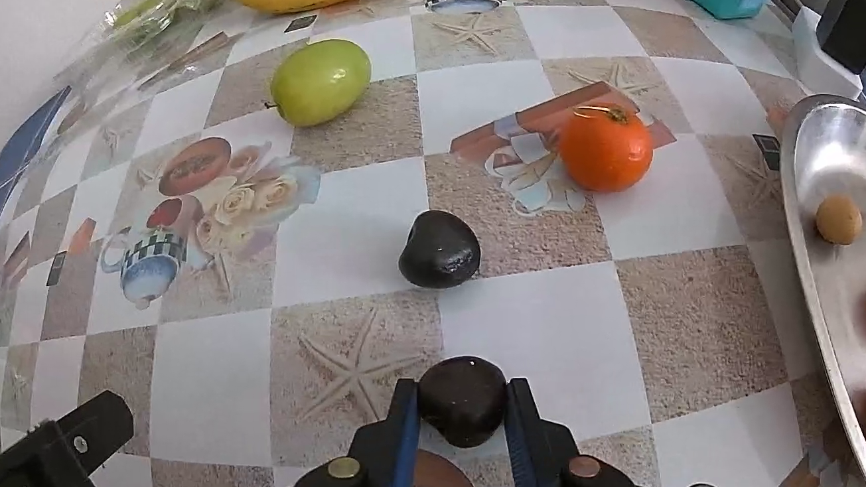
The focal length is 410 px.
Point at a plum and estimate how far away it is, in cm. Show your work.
Location: (463, 402)
Edges: (462, 356), (462, 448)
Span in pixels = 448 - 356 = 92 px
True span ≈ 2.7 cm
Depth = focal length × true span / span in pixels = 410 × 2.7 / 92 = 12.0 cm
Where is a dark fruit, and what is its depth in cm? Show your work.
Location: (440, 251)
Edges: (406, 239), (479, 267)
Span in pixels = √((479 - 406)² + (267 - 239)²) = 78 px
True span ≈ 2.6 cm
Depth = focal length × true span / span in pixels = 410 × 2.6 / 78 = 13.7 cm
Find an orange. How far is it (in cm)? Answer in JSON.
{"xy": [606, 150], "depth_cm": 13.3}
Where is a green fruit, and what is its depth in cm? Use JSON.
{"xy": [320, 81], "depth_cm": 15.9}
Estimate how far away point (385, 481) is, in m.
0.08
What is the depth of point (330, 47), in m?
0.16
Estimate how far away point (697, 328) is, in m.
0.13
